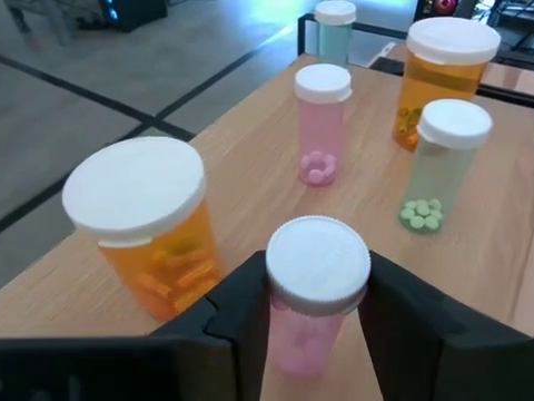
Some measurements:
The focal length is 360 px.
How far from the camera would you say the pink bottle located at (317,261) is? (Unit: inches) About 3.6 inches.
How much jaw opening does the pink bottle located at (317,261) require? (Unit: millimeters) About 22 millimeters.
